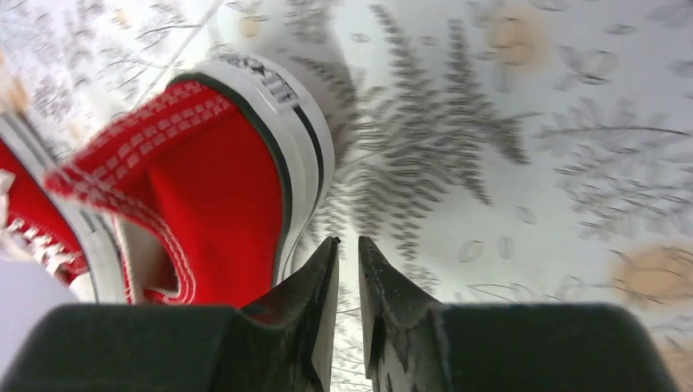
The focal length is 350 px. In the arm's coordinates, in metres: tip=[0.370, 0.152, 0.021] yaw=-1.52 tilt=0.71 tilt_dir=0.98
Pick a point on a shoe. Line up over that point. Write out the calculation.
Shoe: pixel (205, 171)
Where the gripper would land: (368, 227)
Gap right in the image ≈ -0.024 m
Gap up in the image ≈ 0.043 m
Image right, in the arm's axes = (cos(yaw), sin(yaw)) = (cos(-1.52), sin(-1.52)) = (0.051, -0.999)
Image up, in the arm's axes = (-sin(yaw), cos(yaw)) = (0.999, 0.051)
Move = gap right × image right + gap up × image up = -0.024 × (0.051, -0.999) + 0.043 × (0.999, 0.051) = (0.042, 0.026) m
Goal = tip + move = (0.370, 0.152) + (0.042, 0.026) = (0.412, 0.178) m
Distance to move = √(0.042² + 0.026²) = 0.049 m
Lined up already (within 0.02 m)? 0.049 ≥ 0.02, so no
